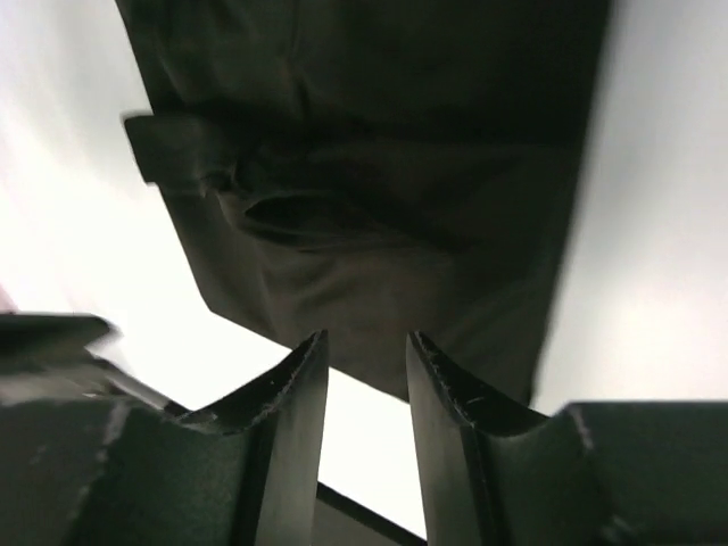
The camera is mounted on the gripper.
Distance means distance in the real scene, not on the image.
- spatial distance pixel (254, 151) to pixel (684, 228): 182 millimeters
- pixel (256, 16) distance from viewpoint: 174 millimeters
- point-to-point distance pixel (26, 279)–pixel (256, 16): 480 millimeters
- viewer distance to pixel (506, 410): 84 millimeters
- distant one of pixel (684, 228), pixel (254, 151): pixel (254, 151)
